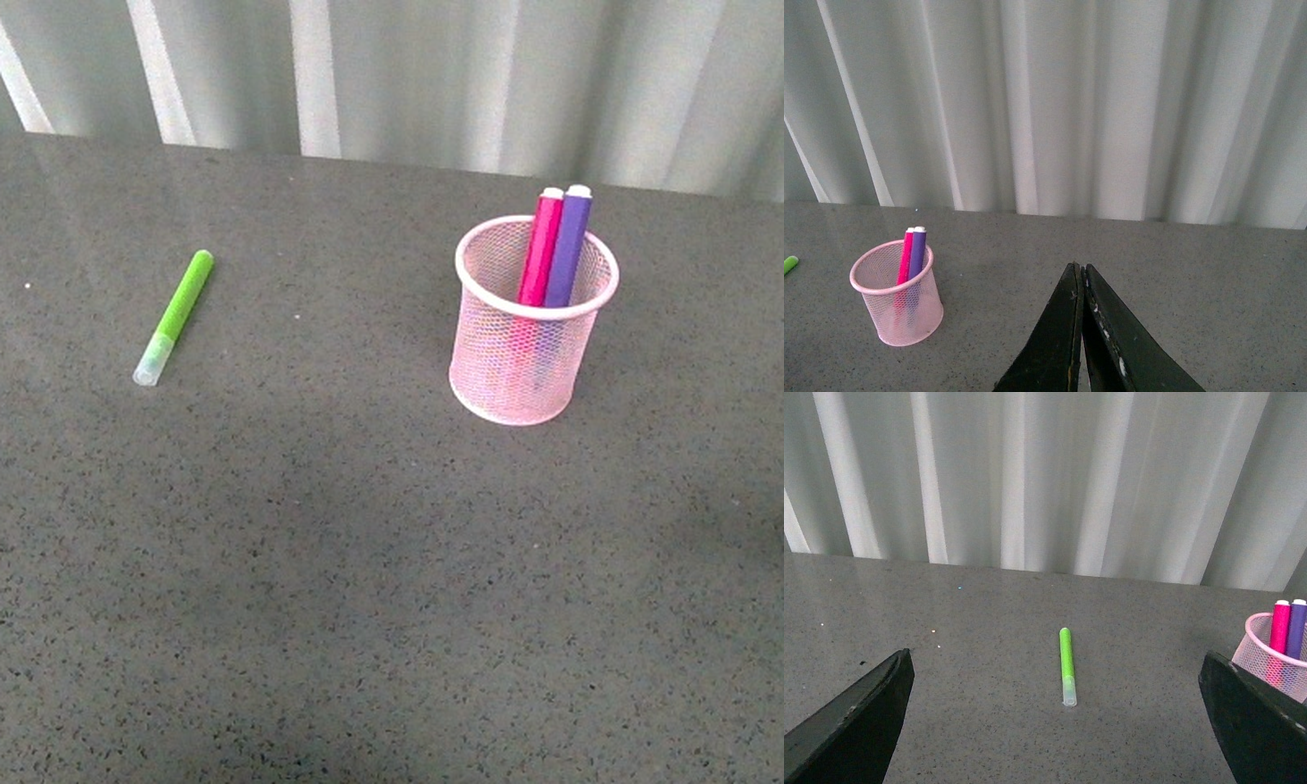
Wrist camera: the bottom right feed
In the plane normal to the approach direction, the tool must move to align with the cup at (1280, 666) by 26.7 centimeters to the right and 18.9 centimeters down.
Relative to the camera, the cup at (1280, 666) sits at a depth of 37.5 centimeters.
